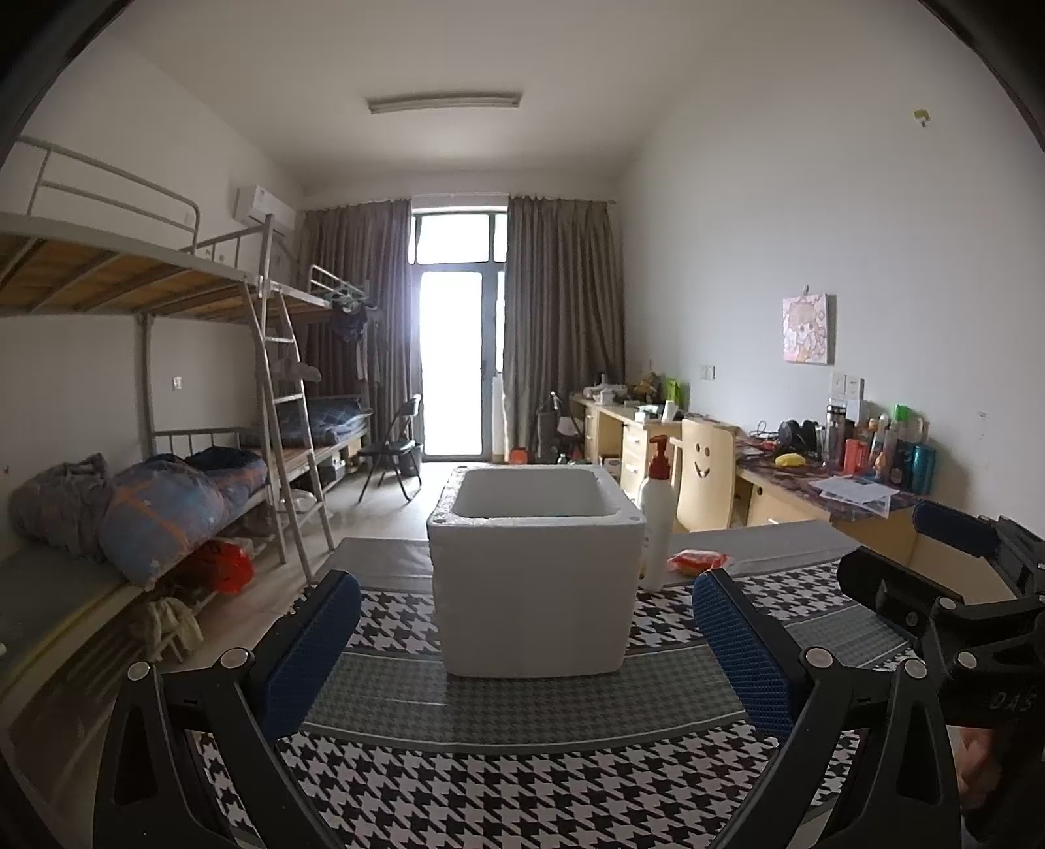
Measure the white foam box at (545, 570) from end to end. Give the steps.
Real size ≈ 16.5 cm
Opposite edges: (433, 573), (638, 569)
Size in pixels = √((638 - 433)² + (573 - 569)²) = 205 px
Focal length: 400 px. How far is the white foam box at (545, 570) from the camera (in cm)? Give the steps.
Depth = focal length · real size / size in pixels = 400 · 16.5 / 205 = 32.2 cm
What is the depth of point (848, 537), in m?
0.580
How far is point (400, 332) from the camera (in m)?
3.580
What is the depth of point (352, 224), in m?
3.316
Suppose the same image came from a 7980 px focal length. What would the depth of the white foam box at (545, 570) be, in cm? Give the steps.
Depth = focal length · real size / size in pixels = 7980 · 16.5 / 205 = 642.3 cm
